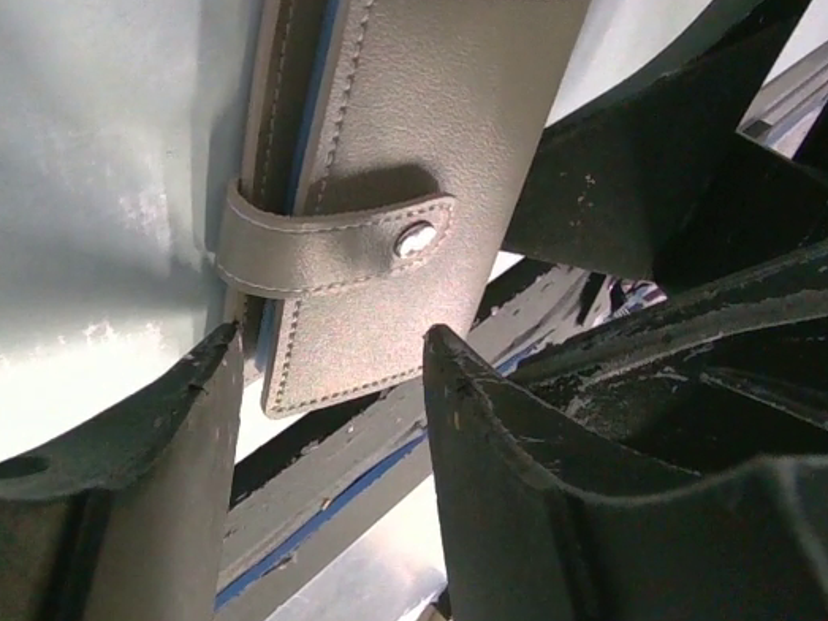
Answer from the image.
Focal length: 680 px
### how much further forward from fingertips to the card holder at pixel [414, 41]
2.3 cm

